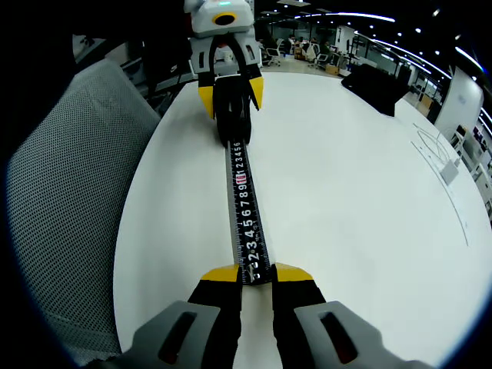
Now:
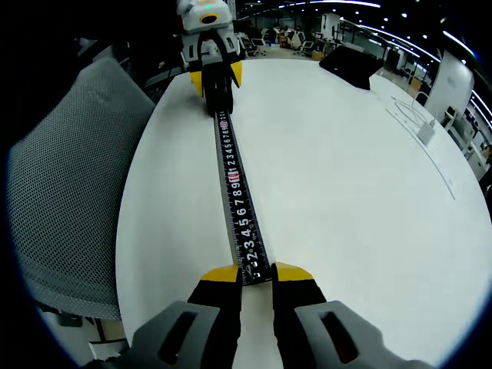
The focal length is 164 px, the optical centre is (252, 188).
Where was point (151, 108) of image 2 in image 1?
[154, 119]
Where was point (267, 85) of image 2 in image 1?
[288, 106]
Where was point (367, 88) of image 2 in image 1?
[392, 114]
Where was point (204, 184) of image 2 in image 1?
[210, 246]
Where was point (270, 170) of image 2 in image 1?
[294, 233]
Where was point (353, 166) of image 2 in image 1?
[383, 224]
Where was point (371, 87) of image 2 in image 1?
[396, 114]
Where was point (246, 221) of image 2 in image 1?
moved
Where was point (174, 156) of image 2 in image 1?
[175, 196]
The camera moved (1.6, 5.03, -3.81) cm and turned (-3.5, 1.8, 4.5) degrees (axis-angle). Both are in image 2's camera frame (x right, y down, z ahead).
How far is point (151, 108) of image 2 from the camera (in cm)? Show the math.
Same point in image 1: (154, 119)
Lens distortion: too large to triangulate
Estimated depth ~ 30.7 cm
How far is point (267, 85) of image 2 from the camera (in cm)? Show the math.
Same point in image 1: (288, 106)
Lens distortion: too large to triangulate
Estimated depth ~ 32.3 cm
